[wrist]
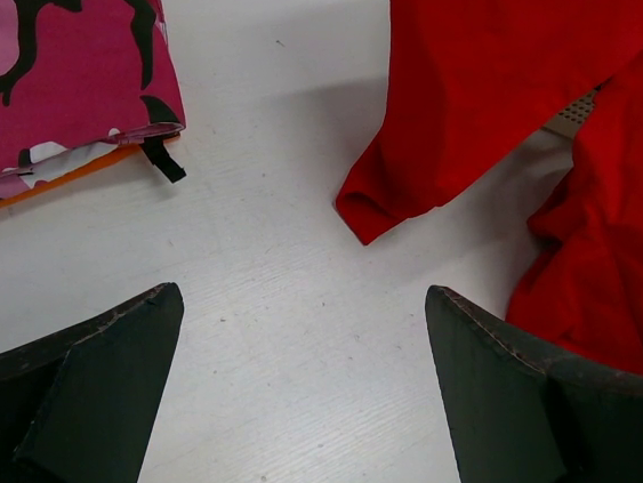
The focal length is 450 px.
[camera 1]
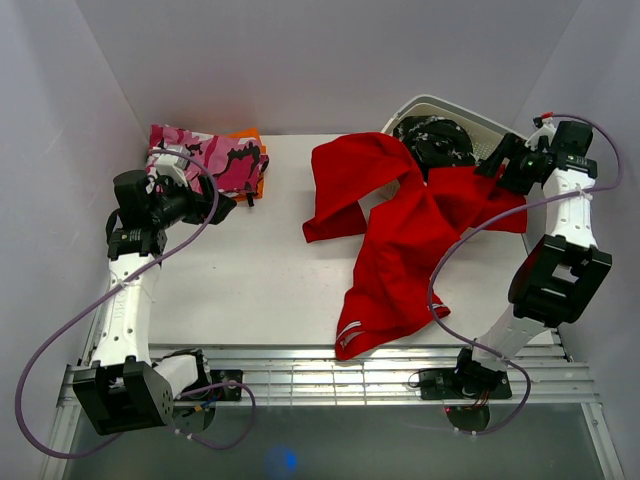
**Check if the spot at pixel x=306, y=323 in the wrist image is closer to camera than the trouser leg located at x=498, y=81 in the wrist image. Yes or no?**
No.

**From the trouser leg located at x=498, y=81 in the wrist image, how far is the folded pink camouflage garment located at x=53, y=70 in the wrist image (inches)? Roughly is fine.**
13 inches.

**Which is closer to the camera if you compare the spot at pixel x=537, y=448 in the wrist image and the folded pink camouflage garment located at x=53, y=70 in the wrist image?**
The spot at pixel x=537, y=448 in the wrist image.

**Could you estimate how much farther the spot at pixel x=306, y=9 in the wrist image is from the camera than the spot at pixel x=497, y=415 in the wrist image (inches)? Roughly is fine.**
17 inches.

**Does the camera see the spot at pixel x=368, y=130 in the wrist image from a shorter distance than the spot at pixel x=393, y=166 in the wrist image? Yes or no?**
No.

